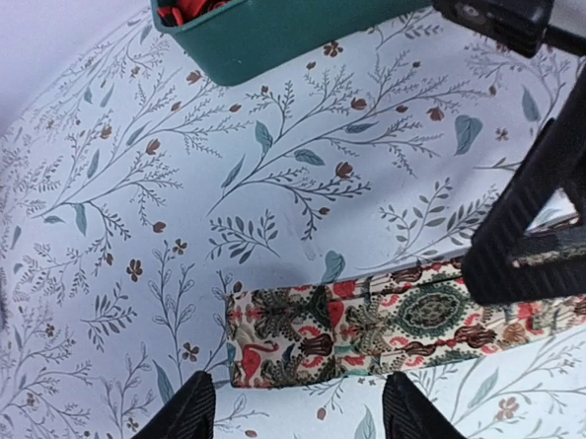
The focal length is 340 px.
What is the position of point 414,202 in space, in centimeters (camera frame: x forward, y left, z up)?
(20.1, -7.6, 1.0)

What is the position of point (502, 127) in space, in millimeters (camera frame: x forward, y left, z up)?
(197, -146, 64)

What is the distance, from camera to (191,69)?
28.4 centimetres

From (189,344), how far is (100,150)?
0.208 meters

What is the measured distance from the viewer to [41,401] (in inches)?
9.32

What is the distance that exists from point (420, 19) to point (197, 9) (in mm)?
181

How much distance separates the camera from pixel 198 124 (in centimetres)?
26.2

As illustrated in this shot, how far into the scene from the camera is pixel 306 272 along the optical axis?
0.207 metres

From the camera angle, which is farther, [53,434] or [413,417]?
[53,434]

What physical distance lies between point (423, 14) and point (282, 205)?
0.206 meters

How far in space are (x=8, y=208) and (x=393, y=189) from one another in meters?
0.438

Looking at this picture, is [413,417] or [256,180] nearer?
[413,417]

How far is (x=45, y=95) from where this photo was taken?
14.27 inches

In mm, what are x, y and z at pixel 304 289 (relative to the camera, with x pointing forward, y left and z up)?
(164, -6, -35)

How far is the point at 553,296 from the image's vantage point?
0.070 m

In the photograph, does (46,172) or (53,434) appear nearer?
(53,434)

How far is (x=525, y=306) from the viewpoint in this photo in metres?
0.156

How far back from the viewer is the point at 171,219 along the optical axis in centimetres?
24.4

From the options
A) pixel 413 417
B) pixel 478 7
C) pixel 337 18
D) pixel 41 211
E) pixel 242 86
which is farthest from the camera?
pixel 41 211

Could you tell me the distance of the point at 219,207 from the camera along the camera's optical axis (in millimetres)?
235

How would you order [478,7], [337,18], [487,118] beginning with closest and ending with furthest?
1. [478,7]
2. [487,118]
3. [337,18]

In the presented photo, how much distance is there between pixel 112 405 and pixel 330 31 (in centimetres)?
34.6

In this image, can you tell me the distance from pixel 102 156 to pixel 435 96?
297mm
